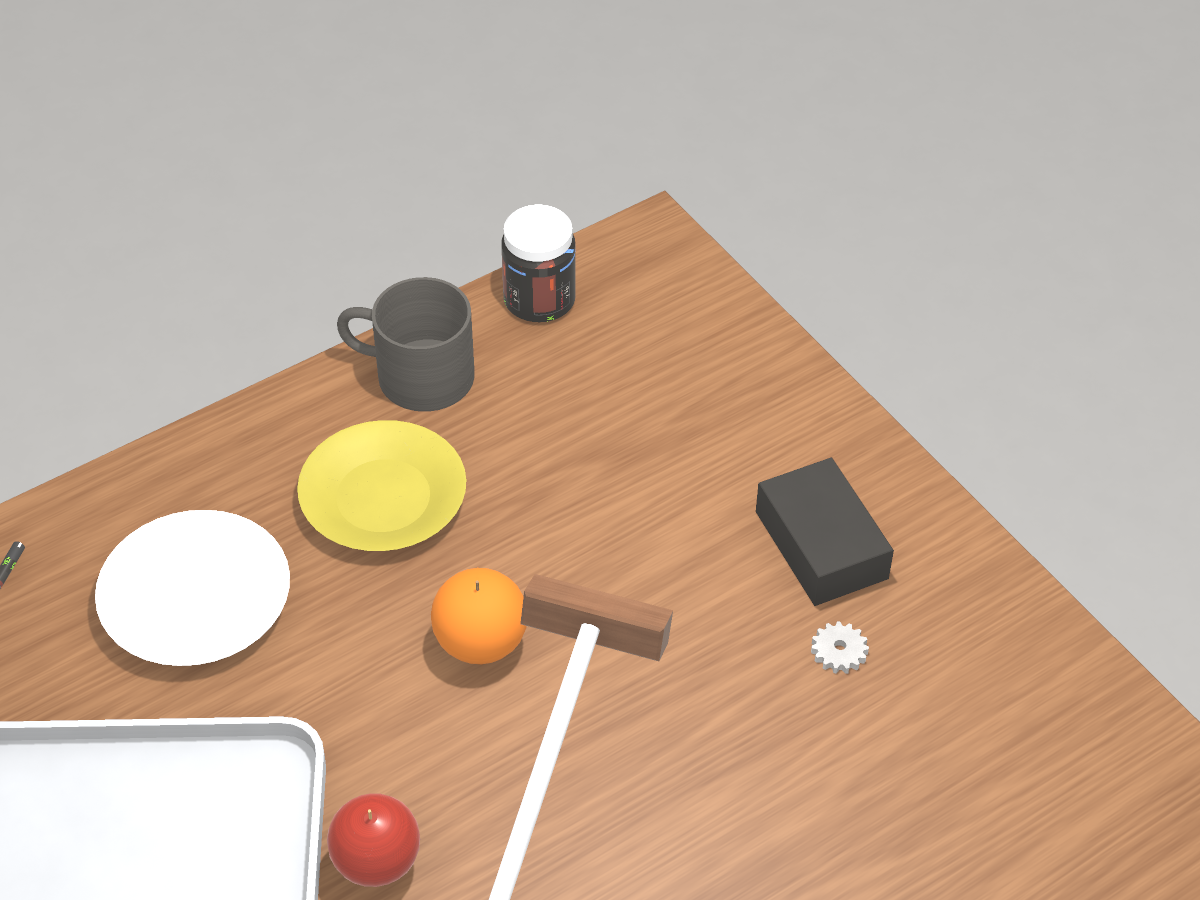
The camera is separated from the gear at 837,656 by 1.8 meters.
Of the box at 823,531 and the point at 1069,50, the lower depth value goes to the box at 823,531.
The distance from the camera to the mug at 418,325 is 2.0 meters.
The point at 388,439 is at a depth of 1.9 meters.
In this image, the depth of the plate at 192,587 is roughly 1.8 meters.
